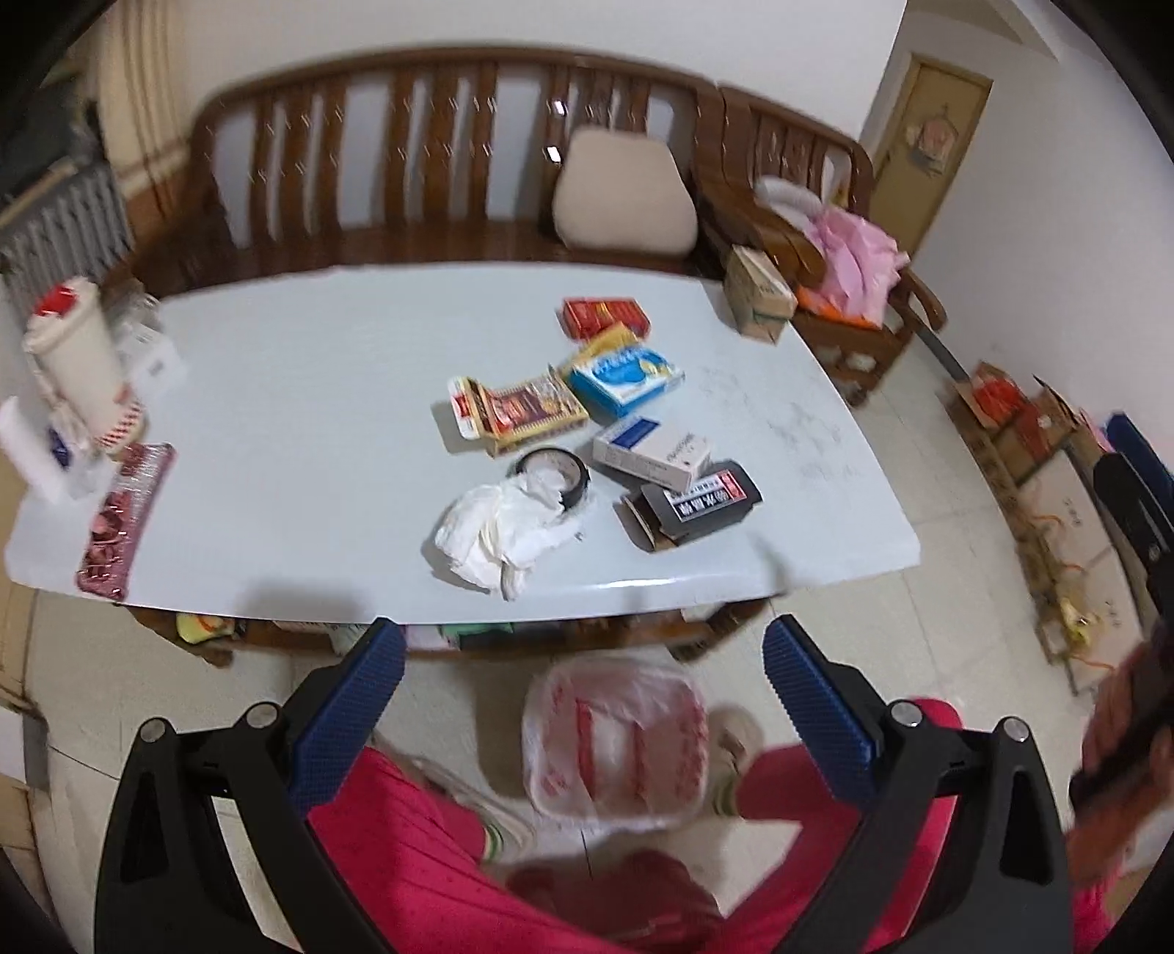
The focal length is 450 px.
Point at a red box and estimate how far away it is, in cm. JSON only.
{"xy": [604, 316], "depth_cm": 47.4}
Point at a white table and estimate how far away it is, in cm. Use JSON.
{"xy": [293, 410], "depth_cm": 35.7}
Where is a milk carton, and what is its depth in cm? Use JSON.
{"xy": [759, 293], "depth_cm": 47.7}
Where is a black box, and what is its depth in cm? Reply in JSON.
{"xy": [698, 505], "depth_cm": 33.5}
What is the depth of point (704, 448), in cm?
34.6
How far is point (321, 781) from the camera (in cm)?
6.1
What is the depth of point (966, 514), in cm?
123.3
